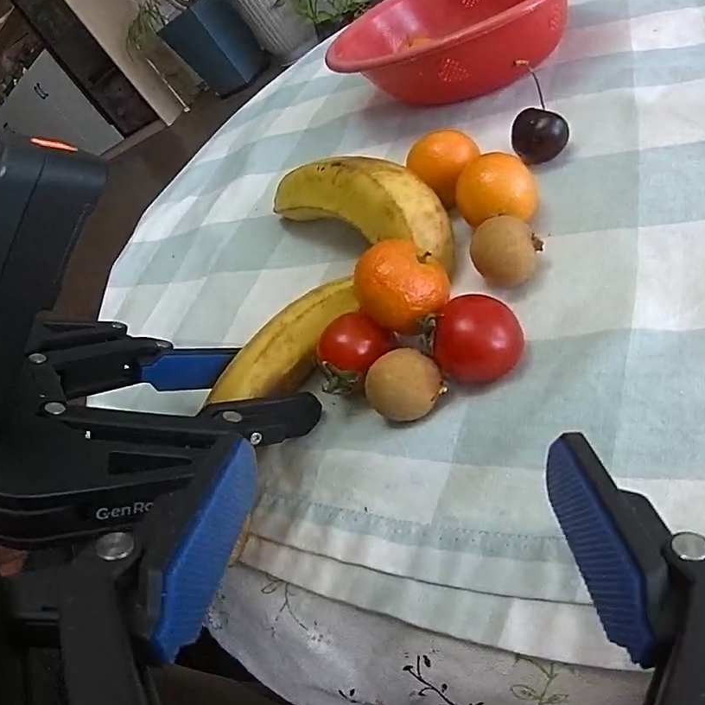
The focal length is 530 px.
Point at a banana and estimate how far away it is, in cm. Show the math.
Pixel: (284, 346)
Edge pixels: (263, 326), (312, 372)
Size in pixels = √((312 - 263)² + (372 - 326)²) = 67 px
Physical size ≈ 2.9 cm
Distance = focal length × physical size / size in pixels = 530 × 2.9 / 67 = 22.9 cm
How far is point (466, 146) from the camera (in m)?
0.243
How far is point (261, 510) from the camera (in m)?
0.190
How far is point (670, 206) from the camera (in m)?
0.194
